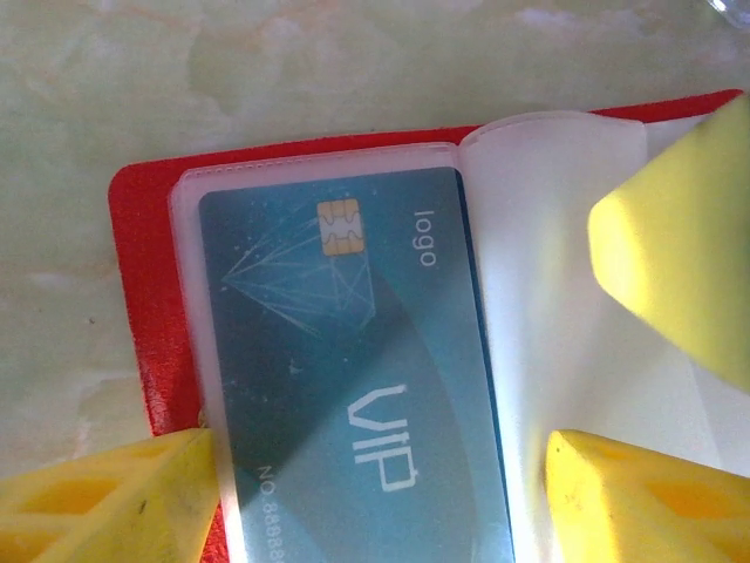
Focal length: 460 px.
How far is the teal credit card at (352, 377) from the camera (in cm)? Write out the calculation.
Real size ≈ 5.6 cm
Edges: (223, 394), (488, 360)
Apparent size = sqrt((488 - 223)^2 + (394 - 360)^2) = 267 px
Depth = focal length * real size / apparent size = 460 * 5.6 / 267 = 9.6 cm
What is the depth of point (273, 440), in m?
0.09
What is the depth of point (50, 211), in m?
0.10
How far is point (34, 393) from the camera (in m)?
0.09
